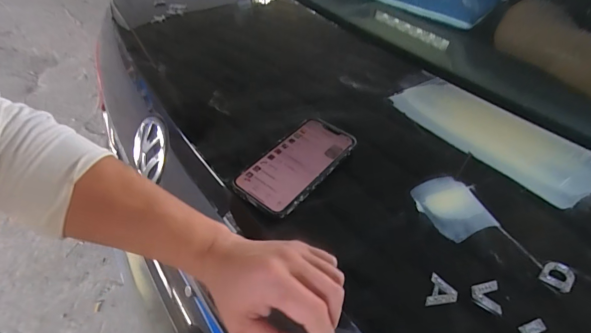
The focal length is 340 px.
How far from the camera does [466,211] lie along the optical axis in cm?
35.4

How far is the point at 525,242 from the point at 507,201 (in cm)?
4.9

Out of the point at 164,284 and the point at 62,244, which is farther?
the point at 62,244

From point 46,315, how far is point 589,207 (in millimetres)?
1512

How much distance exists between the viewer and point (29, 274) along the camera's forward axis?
4.290 feet

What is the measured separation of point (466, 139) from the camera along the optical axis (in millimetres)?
437

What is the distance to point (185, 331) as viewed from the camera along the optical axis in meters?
0.593

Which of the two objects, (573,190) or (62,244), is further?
(62,244)

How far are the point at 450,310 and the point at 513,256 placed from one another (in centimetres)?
9.4

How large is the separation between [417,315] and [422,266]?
4.4 centimetres

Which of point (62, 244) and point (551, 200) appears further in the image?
point (62, 244)

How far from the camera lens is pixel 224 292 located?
0.878ft

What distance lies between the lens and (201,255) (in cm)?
28.5

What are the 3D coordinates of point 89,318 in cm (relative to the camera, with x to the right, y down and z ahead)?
(-73.9, 54.3, 120.8)

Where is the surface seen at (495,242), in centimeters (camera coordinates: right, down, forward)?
(19.7, 7.5, 33.2)

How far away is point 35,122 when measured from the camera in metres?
0.272

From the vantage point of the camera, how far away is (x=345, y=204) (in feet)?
1.158

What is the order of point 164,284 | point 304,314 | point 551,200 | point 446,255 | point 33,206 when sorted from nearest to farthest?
point 304,314
point 33,206
point 446,255
point 551,200
point 164,284

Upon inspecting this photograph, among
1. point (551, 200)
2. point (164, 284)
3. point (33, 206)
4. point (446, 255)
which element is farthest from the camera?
point (164, 284)

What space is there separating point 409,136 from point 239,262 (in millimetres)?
283

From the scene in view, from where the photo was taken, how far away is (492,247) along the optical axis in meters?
0.327

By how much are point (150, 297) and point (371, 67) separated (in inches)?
23.53

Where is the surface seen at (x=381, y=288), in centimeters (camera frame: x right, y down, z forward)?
(7.6, 10.8, 29.8)
